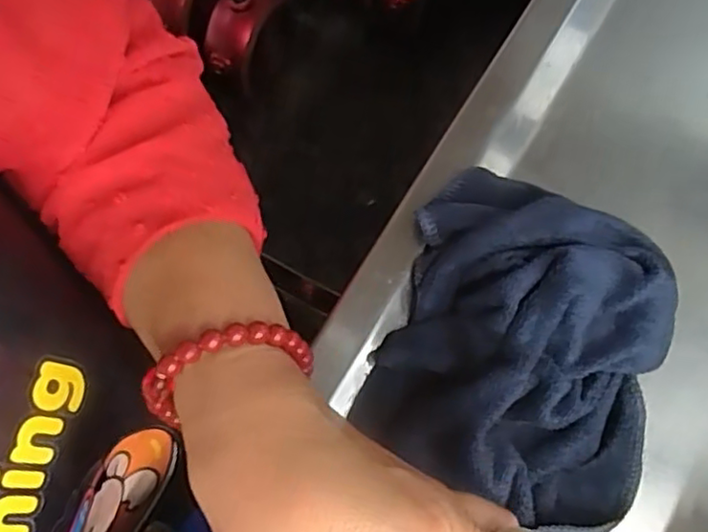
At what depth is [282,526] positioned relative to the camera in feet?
0.573

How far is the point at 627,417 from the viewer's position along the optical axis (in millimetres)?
298

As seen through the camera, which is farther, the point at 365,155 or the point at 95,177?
the point at 365,155

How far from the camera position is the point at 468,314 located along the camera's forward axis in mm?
307

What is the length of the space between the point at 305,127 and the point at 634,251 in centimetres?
59.1

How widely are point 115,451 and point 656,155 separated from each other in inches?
18.58

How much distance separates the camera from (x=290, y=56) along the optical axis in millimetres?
872

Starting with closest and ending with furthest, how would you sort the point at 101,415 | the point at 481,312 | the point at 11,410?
the point at 11,410 → the point at 101,415 → the point at 481,312

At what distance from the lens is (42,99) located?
249 millimetres

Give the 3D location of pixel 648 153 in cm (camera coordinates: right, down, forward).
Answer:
(25.4, -9.6, 53.3)

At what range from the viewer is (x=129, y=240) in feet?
0.838

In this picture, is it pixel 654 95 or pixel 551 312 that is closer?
pixel 551 312

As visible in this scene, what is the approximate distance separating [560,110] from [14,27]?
1.402ft

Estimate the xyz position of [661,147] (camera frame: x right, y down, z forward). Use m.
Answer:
(0.263, -0.100, 0.528)

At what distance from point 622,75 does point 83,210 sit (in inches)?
16.61

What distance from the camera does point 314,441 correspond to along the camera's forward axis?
0.621 feet

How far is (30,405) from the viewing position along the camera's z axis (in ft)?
0.757

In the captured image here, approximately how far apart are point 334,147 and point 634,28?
0.425 metres

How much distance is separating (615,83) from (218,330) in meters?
0.430

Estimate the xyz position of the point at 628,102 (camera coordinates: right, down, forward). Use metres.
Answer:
(0.228, -0.135, 0.517)

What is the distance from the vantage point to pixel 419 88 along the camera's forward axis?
853 mm

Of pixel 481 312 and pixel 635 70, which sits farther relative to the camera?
pixel 635 70

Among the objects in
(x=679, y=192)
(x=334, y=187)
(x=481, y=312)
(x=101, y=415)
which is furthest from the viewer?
(x=334, y=187)
